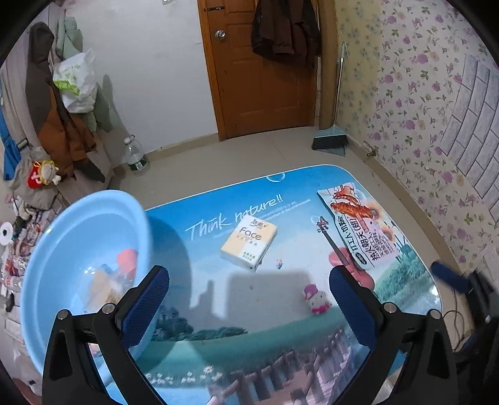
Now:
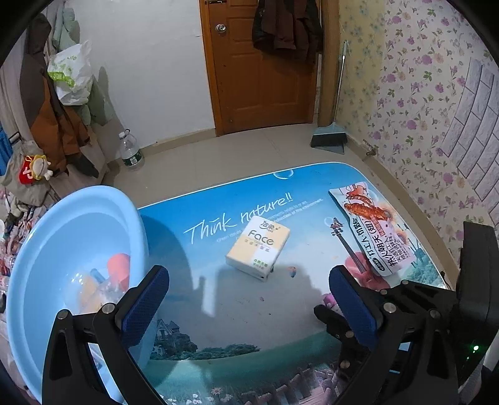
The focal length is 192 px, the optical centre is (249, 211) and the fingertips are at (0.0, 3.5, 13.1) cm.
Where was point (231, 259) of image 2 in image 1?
[224, 253]
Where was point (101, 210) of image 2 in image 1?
[111, 211]
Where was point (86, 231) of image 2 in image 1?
[97, 229]
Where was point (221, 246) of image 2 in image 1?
[217, 242]
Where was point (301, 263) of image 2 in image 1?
[287, 256]
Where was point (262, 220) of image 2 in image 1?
[253, 218]
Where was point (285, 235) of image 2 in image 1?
[272, 231]
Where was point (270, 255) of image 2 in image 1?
[258, 248]
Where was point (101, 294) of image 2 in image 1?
[112, 281]
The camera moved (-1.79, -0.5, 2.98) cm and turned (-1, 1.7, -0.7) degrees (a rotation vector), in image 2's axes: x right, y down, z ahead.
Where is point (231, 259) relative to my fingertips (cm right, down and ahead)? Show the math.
Same point in image 1: (224, 253)
Lens distortion: small
Corrected for the turn = (224, 253) rotated by (1, -1.7, 0.7) degrees = (218, 249)
Shift in x = 218 − 231 = -13 px
Pixels from centre = 218 − 249 = -31 px
Depth = (focal length × move right − pixels from centre × move ahead) ÷ shift = (192 × (-1.79) − (-31) × 2.98) ÷ (-13) = (-343.68 − (-92.38)) ÷ (-13) = -251.3 ÷ (-13) = 19.3 cm
Right of the camera ≈ -1.8 cm
Down from the camera ≈ 5.1 cm
From the fingertips = (right, down, depth) − fingertips = (-1.8, 5.1, 19.3) − (0.0, 3.5, 13.1) = (-1.8, 1.6, 6.2) cm
Would the fingertips close on that exact spot? no
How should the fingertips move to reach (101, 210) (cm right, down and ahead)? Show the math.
Same point in image 1: (111, 211)
Lens distortion: too large to triangulate
Depth ≈ 16.9 cm
Right of the camera ≈ -16.6 cm
Down from the camera ≈ -0.1 cm
From the fingertips = (right, down, depth) − fingertips = (-16.6, -0.1, 16.9) − (0.0, 3.5, 13.1) = (-16.6, -3.6, 3.8) cm
Would the fingertips close on that exact spot? no
